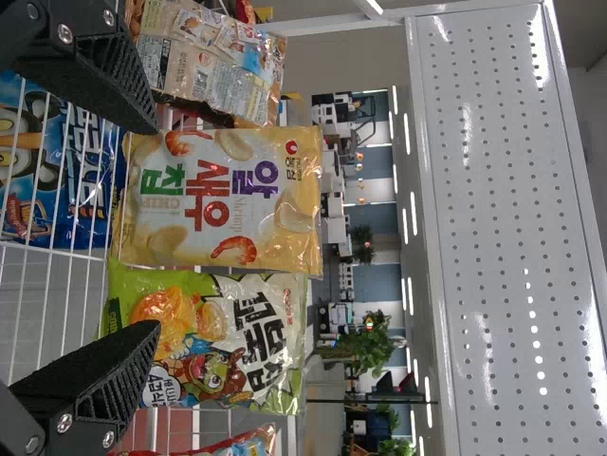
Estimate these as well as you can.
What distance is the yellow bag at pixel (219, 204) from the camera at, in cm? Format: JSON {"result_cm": 41.6}
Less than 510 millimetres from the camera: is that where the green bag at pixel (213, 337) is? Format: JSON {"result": true}
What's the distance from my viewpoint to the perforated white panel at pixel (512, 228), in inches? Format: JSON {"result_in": 17.0}
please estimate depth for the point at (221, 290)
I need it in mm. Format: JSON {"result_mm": 419}
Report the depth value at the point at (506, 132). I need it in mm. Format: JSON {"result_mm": 454}
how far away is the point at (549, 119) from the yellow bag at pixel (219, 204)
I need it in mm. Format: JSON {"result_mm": 407}
